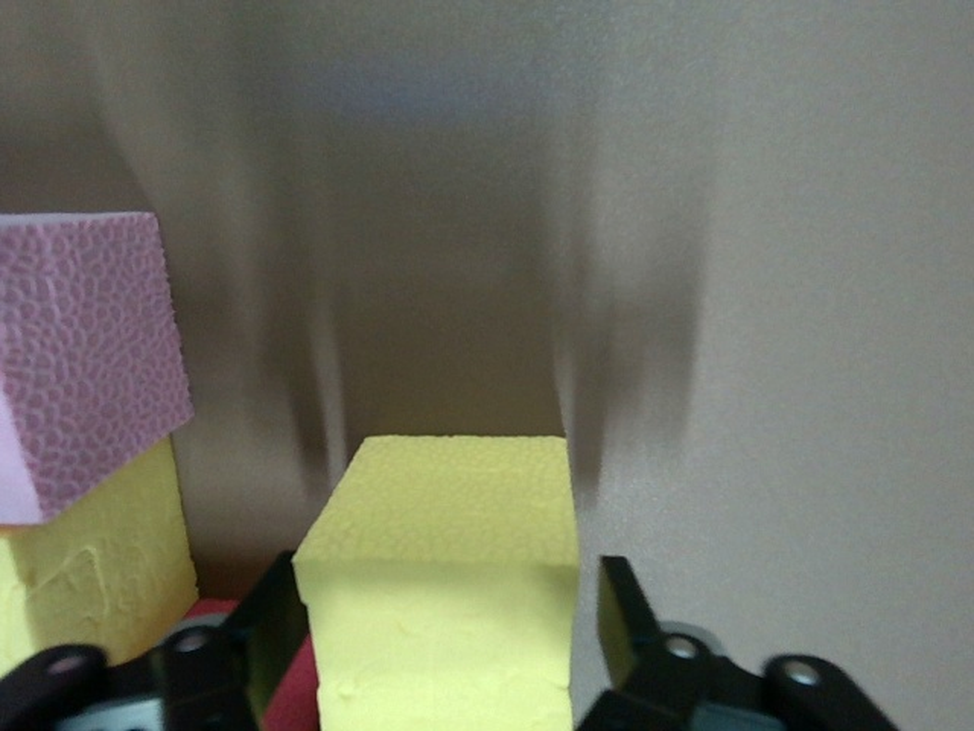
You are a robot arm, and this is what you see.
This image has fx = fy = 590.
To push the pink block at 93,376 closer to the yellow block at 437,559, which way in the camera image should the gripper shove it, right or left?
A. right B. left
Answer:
A
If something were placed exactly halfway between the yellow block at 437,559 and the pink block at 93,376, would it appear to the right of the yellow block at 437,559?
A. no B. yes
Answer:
A
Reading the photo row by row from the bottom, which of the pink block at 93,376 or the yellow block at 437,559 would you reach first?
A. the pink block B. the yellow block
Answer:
B
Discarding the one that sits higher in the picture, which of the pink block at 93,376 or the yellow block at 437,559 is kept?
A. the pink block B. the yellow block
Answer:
B
